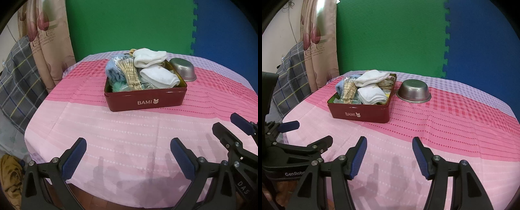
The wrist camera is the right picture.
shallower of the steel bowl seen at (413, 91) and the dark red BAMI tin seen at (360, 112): the dark red BAMI tin
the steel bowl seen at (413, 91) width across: 10.8 cm
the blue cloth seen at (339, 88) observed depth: 26.9 cm
